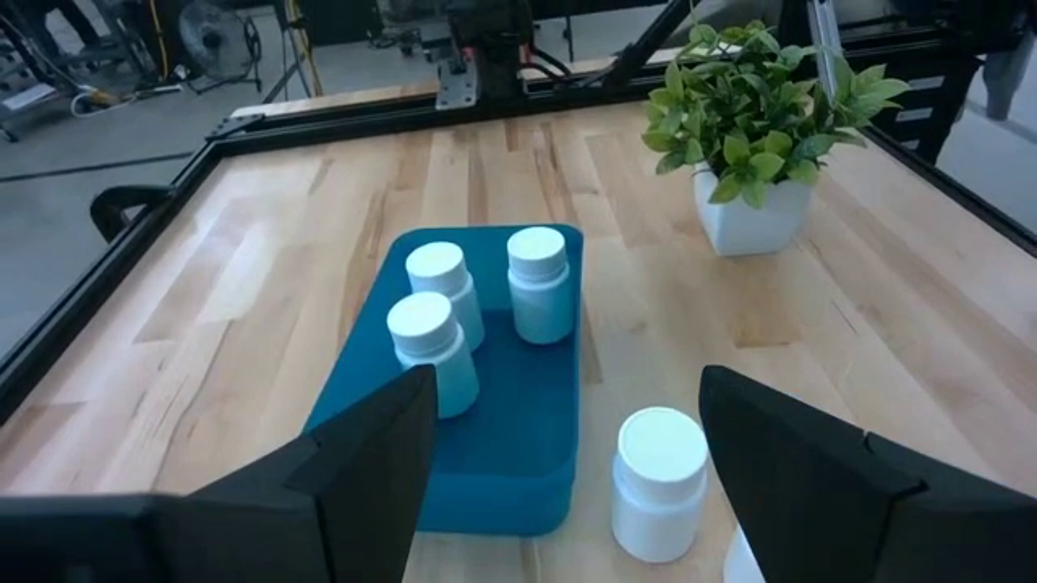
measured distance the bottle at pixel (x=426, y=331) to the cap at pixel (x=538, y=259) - 82 millimeters
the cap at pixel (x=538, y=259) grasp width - 34 millimeters
